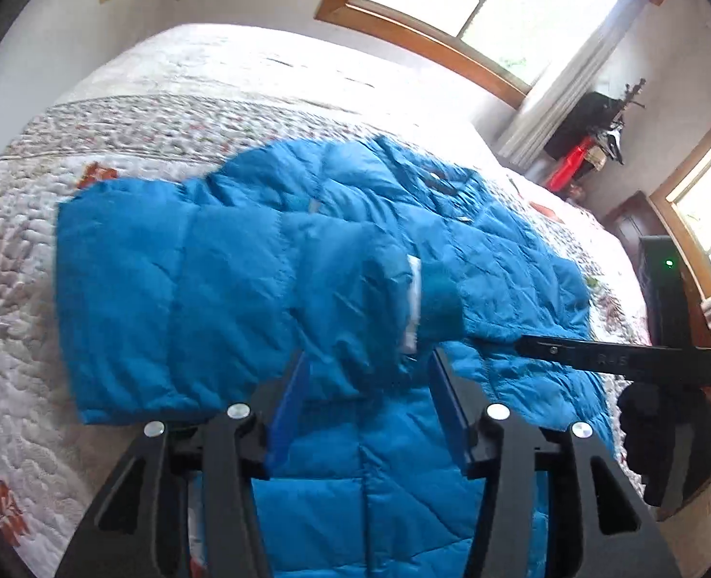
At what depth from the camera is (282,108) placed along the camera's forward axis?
1.214ft

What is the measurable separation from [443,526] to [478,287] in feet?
0.74

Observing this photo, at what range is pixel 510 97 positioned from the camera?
1.45 meters

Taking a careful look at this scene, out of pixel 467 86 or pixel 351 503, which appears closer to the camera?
pixel 351 503

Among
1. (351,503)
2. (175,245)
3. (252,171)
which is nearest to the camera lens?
(351,503)

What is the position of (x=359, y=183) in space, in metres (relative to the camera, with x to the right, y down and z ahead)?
(0.003, -0.108, 0.293)

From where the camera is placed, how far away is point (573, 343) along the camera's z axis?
177 mm

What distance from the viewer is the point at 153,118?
0.27 meters

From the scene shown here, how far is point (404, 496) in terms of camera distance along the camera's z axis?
154mm

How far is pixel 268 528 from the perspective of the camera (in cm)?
12.0

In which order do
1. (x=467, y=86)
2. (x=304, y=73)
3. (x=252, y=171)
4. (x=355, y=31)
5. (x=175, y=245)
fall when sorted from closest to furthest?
(x=175, y=245) → (x=252, y=171) → (x=304, y=73) → (x=355, y=31) → (x=467, y=86)

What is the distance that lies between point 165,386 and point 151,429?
90mm

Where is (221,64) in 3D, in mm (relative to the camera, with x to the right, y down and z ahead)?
(-266, -428, 407)

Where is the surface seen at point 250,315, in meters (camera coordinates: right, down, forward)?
(-0.061, 0.015, 0.166)

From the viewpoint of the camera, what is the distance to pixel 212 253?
0.564 feet

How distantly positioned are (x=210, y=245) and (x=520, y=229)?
422mm

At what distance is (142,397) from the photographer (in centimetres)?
12.8

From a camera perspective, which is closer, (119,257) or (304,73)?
(119,257)

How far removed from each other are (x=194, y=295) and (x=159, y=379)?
0.06 m

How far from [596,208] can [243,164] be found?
2.72m

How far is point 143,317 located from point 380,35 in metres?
1.72

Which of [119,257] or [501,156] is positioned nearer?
[119,257]

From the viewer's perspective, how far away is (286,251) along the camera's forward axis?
0.611 feet
